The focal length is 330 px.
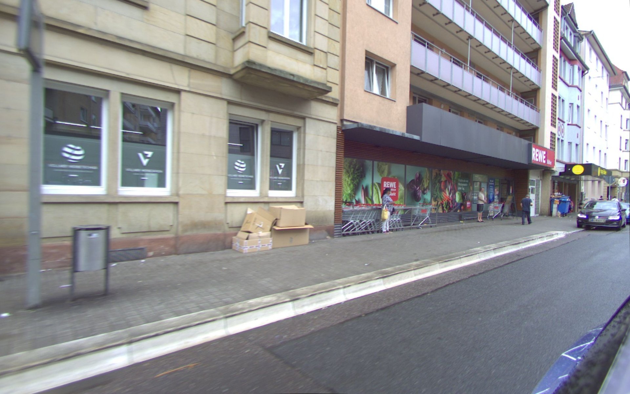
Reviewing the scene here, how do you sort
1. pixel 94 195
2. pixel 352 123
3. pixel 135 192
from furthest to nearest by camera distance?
1. pixel 352 123
2. pixel 135 192
3. pixel 94 195

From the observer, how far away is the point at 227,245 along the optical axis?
7.55 metres

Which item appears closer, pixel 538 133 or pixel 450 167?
pixel 450 167

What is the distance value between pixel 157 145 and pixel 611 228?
21.0m

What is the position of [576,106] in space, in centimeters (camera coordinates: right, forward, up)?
(2264, 2775, 707)

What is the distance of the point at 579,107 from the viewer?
90.9ft

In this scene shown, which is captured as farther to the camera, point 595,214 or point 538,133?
point 538,133

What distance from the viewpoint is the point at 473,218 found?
1817 cm

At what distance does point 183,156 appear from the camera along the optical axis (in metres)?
6.83

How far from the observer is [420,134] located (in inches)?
449

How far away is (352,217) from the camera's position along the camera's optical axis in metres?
10.6

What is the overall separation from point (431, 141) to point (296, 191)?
569 cm

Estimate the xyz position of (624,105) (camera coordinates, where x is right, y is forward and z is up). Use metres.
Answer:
(45.93, 47.65, 12.39)

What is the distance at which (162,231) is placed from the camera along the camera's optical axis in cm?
665

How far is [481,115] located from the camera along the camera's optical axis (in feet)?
62.3

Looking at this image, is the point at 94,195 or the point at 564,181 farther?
the point at 564,181

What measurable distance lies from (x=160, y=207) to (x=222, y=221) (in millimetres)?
1343

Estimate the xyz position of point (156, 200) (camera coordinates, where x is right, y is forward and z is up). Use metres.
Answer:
(-3.08, 6.51, -0.14)

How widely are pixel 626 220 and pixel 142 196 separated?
21.3 m

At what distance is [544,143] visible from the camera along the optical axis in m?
22.2

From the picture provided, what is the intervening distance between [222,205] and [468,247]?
21.5 feet

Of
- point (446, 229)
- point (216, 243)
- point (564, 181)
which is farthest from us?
point (564, 181)

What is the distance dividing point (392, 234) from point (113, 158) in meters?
8.10
